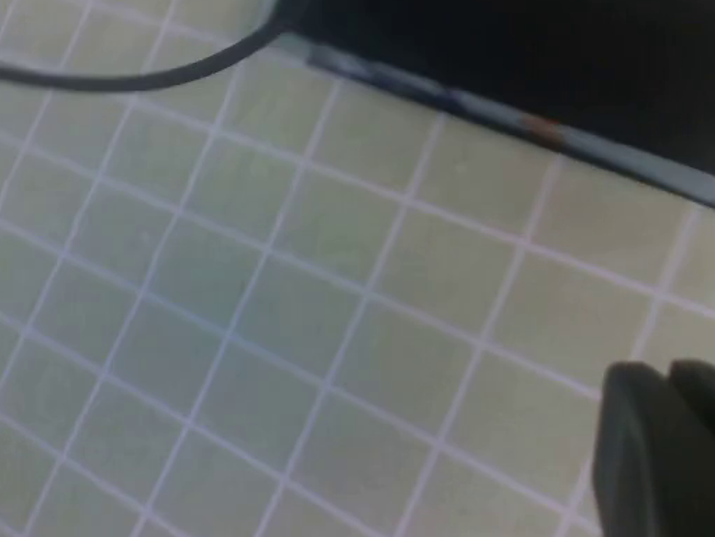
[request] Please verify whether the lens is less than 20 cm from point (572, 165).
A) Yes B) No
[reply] B
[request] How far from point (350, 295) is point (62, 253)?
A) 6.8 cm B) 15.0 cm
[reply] B
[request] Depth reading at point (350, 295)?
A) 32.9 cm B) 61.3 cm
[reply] A
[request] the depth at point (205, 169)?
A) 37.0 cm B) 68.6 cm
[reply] A
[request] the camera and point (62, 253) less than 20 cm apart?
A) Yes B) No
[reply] B
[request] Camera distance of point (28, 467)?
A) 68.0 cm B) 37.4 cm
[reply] B
